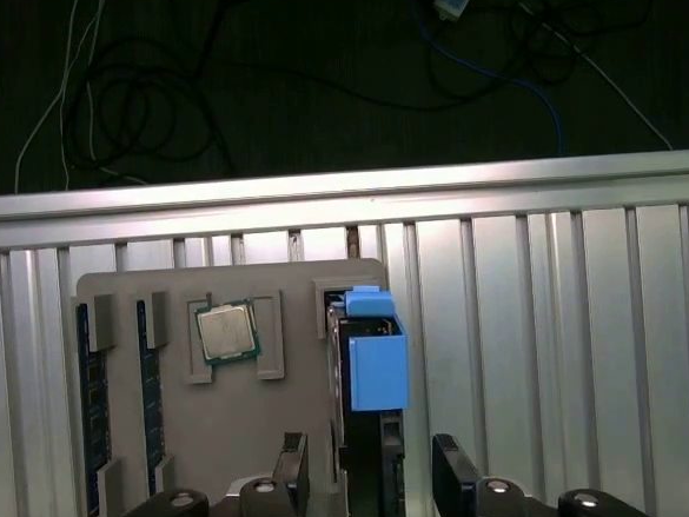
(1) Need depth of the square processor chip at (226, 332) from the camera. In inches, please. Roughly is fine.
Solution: 12 inches
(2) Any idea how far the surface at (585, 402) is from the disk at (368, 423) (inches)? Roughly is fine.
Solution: 9 inches
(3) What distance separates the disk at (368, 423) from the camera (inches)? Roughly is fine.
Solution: 6 inches
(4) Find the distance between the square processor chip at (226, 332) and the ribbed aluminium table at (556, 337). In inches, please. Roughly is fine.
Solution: 9 inches
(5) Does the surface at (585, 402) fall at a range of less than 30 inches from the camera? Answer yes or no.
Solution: Yes
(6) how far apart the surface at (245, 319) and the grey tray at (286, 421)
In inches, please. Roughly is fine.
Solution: 3 inches
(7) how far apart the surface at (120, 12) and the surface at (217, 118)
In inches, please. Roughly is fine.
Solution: 14 inches
